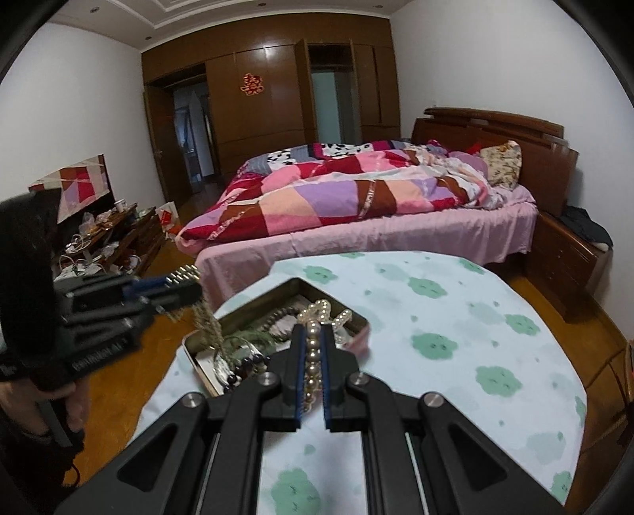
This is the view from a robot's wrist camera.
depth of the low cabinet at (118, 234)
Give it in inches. It's 59.9 in away.
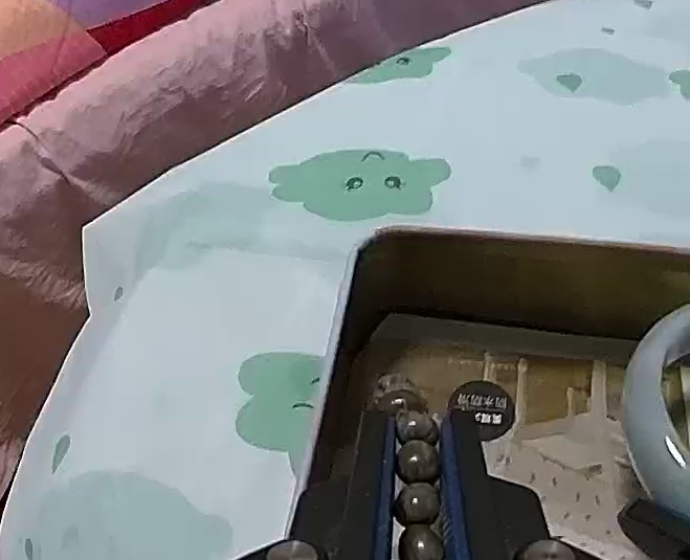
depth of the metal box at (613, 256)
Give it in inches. It's 6.2 in away.
